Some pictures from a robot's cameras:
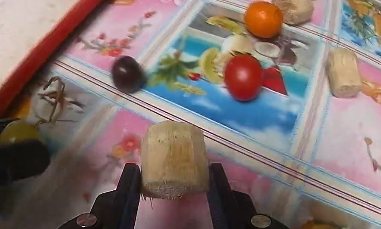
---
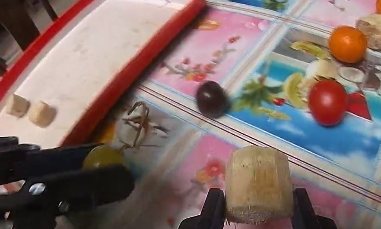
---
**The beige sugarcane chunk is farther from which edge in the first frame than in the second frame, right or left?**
right

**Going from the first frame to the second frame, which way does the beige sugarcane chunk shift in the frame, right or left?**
right

